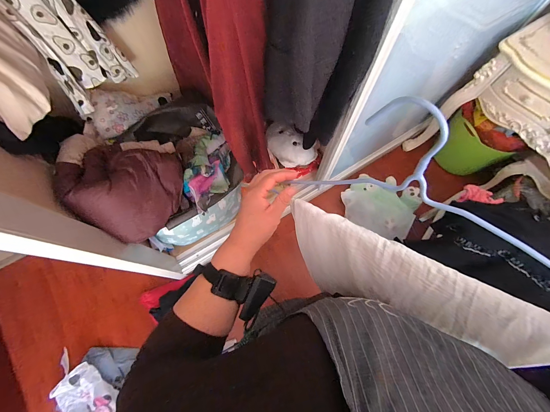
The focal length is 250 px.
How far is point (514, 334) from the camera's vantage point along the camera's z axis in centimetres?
27.8

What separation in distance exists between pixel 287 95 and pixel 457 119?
113.4cm

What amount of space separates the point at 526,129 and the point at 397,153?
64.0 cm

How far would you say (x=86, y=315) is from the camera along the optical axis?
1300mm

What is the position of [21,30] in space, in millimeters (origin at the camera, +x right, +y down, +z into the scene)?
(-578, -401, 565)

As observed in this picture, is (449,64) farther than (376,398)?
Yes

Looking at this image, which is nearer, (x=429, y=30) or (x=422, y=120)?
(x=429, y=30)

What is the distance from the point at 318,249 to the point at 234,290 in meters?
0.169

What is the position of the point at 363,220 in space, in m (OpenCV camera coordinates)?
(0.479, 0.081, 1.339)

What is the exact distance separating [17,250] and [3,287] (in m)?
1.250

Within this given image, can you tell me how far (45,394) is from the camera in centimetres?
116.9

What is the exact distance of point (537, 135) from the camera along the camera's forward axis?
103.8 cm

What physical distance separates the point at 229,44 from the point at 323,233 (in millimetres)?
473

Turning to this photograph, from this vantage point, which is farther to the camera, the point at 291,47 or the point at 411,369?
the point at 291,47

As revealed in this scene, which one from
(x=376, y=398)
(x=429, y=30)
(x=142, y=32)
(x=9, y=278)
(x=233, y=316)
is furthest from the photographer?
(x=9, y=278)

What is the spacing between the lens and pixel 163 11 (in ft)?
2.246

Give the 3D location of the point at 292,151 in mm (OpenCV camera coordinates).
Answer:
(93, -283, 1293)

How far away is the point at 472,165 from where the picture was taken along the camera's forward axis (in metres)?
1.335

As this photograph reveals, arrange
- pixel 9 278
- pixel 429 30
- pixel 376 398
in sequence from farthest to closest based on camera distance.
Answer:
pixel 9 278
pixel 429 30
pixel 376 398

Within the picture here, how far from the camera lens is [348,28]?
0.576 metres

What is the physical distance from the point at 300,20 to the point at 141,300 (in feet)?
4.667

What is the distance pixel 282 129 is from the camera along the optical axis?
128.6 cm

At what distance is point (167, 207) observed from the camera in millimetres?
806
